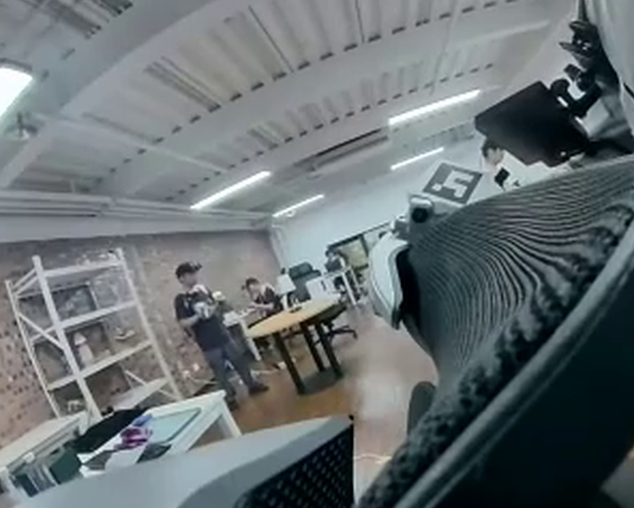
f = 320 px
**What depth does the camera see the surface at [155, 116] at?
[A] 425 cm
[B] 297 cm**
[B] 297 cm

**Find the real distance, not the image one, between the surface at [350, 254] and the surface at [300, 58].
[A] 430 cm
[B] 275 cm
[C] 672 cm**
[B] 275 cm

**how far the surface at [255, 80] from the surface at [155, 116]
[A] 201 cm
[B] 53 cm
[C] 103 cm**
[C] 103 cm

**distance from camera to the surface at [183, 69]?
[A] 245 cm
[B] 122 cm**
[A] 245 cm

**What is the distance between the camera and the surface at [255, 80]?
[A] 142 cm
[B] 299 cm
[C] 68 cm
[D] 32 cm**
[B] 299 cm

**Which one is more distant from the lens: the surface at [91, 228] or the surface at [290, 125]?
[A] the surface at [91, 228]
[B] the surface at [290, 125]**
[B] the surface at [290, 125]

